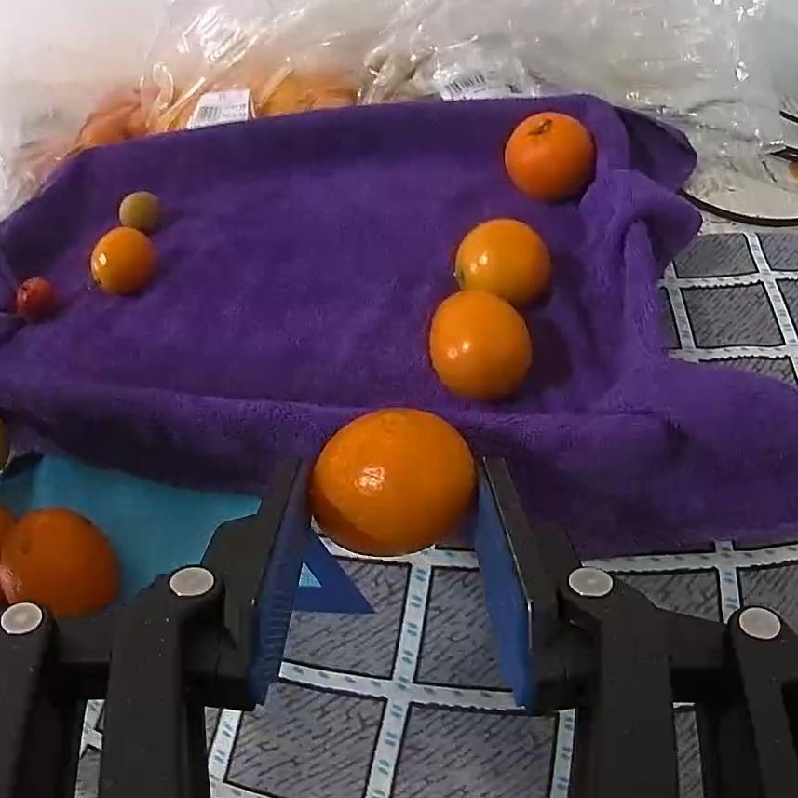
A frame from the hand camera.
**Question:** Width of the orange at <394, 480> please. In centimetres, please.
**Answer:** approximately 3.3 centimetres

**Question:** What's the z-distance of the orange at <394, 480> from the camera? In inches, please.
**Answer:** approximately 4.1 inches

